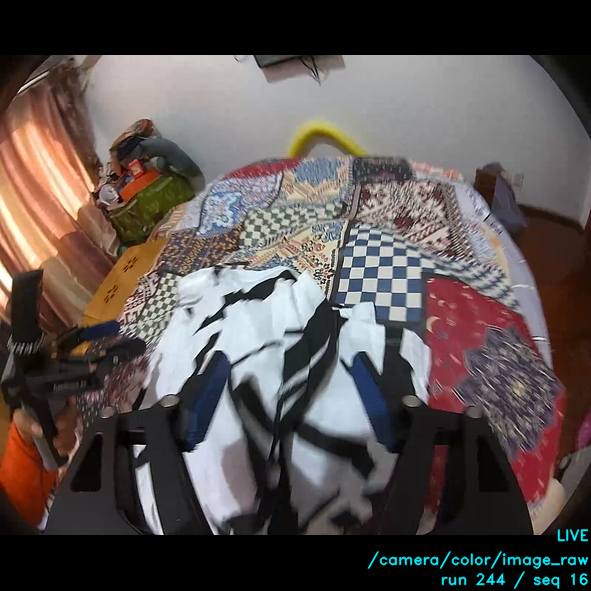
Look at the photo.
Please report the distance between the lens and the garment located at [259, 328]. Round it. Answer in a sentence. The range from the camera to the garment located at [259, 328] is 6 inches.
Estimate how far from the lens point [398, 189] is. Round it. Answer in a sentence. The depth of point [398, 189] is 15 inches.
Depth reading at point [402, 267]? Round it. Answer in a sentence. From the look of it, point [402, 267] is 8 inches from the camera.
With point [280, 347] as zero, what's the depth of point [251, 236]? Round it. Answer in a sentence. Behind point [280, 347], at a greater camera distance, sits point [251, 236], by 11 inches.
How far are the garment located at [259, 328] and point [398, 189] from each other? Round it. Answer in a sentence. The actual distance between the garment located at [259, 328] and point [398, 189] is close to 16 inches.
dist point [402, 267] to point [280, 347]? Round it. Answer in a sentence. The vector from point [402, 267] to point [280, 347] has a length of 6 inches.
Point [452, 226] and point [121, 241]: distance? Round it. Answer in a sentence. The distance separating point [452, 226] and point [121, 241] is roughly 80 inches.
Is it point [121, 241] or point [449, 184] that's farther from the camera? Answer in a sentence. Of point [121, 241] and point [449, 184], the more distant from the viewpoint is point [121, 241].
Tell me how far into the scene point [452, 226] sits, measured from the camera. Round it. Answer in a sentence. The photo places point [452, 226] at a depth of 12 inches.
